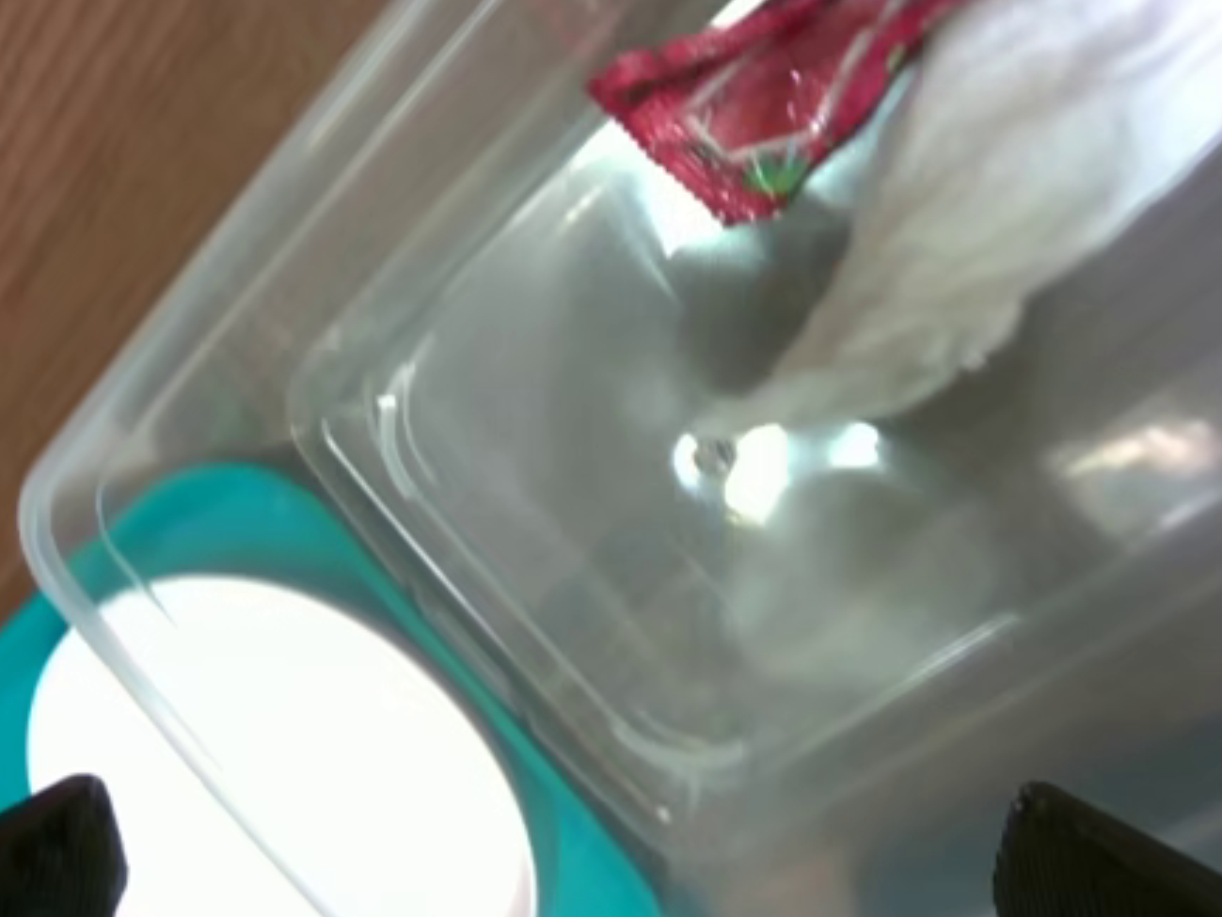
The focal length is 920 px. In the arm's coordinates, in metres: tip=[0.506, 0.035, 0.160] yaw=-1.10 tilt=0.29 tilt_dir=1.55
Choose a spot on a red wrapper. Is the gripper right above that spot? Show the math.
Red wrapper: at (740, 102)
Spot straight below the gripper: (711, 452)
Error right in the image ≈ 0.005 m
Error up in the image ≈ 0.085 m
Image right, in the arm's axes = (cos(yaw), sin(yaw)) = (cos(-1.10), sin(-1.10)) = (0.454, -0.891)
Image up, in the arm's axes = (-sin(yaw), cos(yaw)) = (0.891, 0.454)
Move = error right × image right + error up × image up = 0.005 × (0.454, -0.891) + 0.085 × (0.891, 0.454) = (0.078, 0.034) m
Goal = tip + move = (0.506, 0.035) + (0.078, 0.034) = (0.584, 0.069) m
Distance to move = √(0.078² + 0.034²) = 0.085 m
Lined up (within 0.02 m)? 0.085 ≥ 0.02, so no
